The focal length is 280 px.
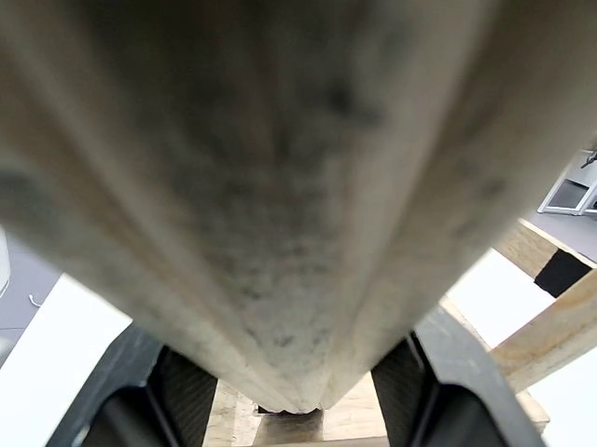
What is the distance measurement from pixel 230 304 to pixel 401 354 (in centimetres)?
4.0

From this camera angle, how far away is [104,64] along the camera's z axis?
0.028 m

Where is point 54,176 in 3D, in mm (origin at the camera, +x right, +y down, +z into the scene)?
(-29, -8, 34)

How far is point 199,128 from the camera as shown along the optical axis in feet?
0.103

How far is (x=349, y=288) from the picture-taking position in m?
0.050

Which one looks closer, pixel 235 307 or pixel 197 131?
pixel 197 131

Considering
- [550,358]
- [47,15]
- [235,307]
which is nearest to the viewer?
[47,15]

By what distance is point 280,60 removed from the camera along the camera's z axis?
0.091 feet

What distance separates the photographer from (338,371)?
73mm

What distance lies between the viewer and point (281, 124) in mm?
31

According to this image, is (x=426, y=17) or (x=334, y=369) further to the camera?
(x=334, y=369)

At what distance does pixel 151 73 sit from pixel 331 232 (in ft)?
0.092

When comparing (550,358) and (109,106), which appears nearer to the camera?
(109,106)

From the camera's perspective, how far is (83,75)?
0.029m

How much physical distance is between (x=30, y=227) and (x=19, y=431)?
0.222 meters

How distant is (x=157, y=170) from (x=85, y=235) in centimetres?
1.6

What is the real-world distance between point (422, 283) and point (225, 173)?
3.9 centimetres

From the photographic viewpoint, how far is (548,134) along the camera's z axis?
34 mm

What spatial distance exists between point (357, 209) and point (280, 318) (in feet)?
0.090

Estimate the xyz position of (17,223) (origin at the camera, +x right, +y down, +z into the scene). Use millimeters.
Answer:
(-37, -2, 37)

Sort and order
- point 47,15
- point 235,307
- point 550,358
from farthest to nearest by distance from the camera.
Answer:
point 550,358
point 235,307
point 47,15

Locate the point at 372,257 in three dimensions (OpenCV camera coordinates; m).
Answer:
(0.012, 0.003, 0.046)

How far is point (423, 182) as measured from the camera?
3.8 centimetres
